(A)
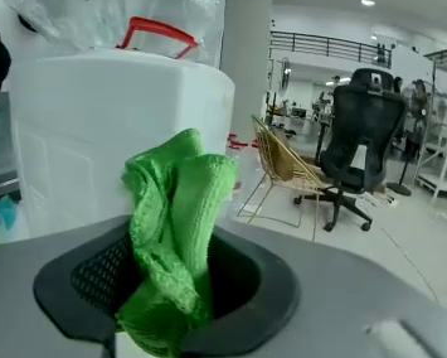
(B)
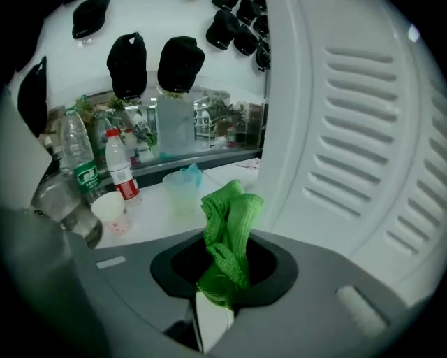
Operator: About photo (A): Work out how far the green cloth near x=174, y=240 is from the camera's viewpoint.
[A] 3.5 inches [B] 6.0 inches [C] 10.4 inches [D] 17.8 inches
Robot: A
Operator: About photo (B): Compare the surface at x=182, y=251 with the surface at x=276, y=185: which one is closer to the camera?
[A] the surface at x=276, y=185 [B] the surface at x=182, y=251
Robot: B
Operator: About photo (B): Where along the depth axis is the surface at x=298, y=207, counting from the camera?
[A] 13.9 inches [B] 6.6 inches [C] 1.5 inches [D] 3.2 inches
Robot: D
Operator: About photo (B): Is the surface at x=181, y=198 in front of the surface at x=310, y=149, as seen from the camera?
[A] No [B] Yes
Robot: A
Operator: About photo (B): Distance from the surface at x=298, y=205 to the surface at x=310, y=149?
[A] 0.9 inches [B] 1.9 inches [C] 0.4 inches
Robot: B
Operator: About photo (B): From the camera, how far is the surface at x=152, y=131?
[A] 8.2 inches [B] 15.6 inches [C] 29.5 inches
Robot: B
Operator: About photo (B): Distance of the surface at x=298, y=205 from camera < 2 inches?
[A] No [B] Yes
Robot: A
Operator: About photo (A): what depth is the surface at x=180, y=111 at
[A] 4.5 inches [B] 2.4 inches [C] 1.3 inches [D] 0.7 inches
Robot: A
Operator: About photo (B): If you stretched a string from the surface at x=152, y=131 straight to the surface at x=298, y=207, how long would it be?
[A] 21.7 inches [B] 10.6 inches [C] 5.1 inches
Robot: A
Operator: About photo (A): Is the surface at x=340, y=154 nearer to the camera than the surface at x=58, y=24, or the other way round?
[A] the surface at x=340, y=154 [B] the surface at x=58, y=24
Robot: B
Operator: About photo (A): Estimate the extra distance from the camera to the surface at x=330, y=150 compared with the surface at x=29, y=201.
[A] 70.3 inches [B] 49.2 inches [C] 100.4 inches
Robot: B
